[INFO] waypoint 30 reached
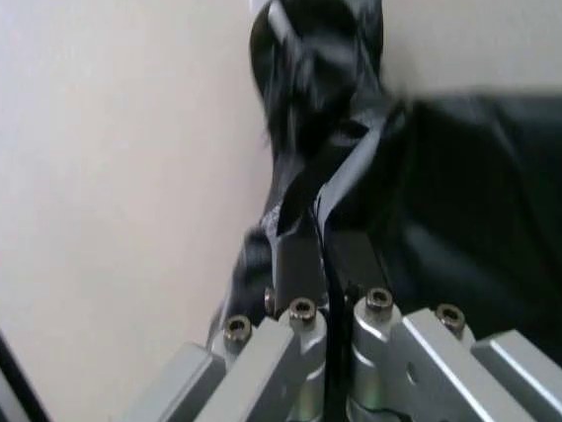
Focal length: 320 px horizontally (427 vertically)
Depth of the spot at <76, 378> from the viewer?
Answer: 0.468m
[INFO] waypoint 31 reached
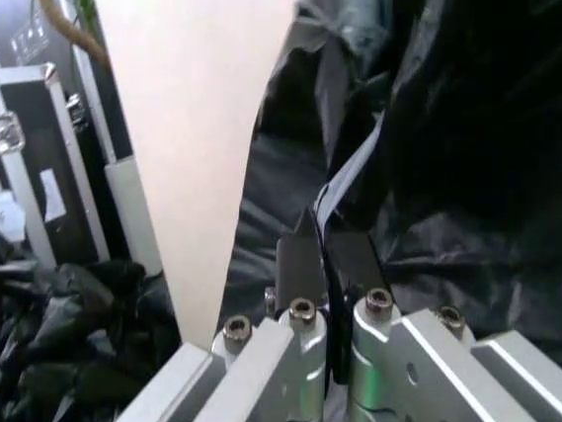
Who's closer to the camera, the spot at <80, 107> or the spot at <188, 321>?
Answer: The spot at <188, 321>
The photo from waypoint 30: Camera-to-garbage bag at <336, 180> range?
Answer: 0.137m
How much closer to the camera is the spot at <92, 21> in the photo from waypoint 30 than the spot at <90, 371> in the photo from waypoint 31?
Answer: 0.343m
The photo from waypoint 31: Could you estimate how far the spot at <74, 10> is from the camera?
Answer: 1.013m
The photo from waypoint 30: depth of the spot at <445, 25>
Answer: 0.182m
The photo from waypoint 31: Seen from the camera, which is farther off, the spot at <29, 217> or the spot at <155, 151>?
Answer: The spot at <29, 217>
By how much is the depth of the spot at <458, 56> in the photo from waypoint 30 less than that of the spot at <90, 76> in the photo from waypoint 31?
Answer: 1.014m
